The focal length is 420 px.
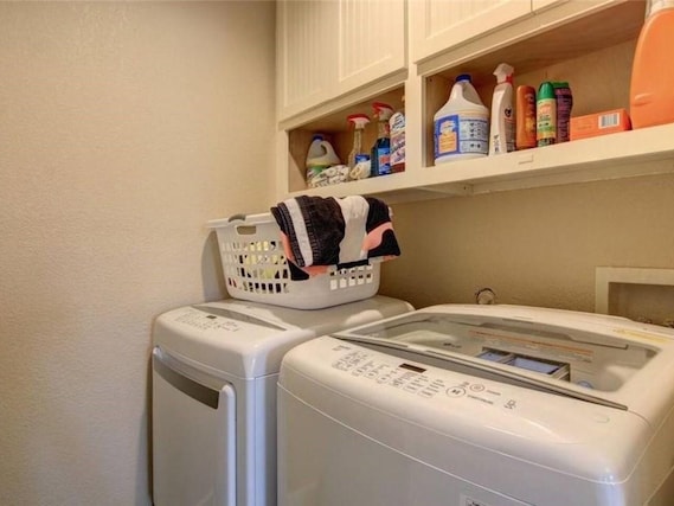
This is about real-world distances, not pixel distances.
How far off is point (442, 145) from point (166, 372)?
42.7 inches

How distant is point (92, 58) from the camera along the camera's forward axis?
55.3 inches

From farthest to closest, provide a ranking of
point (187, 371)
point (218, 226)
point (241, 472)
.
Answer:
point (218, 226)
point (187, 371)
point (241, 472)

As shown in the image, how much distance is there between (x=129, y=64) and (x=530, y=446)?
5.36ft

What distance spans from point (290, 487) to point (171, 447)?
606mm

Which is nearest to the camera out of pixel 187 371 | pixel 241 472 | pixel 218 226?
pixel 241 472

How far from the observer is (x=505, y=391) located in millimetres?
613

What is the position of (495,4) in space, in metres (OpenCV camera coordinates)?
(0.40, -0.62, 1.04)

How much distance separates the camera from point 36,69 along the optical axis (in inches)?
51.6

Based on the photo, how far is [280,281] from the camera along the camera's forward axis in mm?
1268

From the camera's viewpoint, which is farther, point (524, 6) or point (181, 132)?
point (181, 132)

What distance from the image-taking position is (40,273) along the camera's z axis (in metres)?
1.32

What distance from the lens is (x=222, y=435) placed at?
100 centimetres

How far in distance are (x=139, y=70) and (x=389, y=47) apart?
889 mm

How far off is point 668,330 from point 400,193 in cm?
88

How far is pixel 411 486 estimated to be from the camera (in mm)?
596

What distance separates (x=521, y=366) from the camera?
2.73ft

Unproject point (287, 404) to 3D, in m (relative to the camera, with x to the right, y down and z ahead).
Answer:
(-0.10, 0.31, 0.84)

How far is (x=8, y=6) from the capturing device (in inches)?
49.9

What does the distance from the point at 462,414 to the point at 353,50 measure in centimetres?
125

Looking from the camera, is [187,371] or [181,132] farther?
[181,132]

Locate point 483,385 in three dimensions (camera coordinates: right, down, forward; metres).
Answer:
(0.23, 0.20, 0.64)
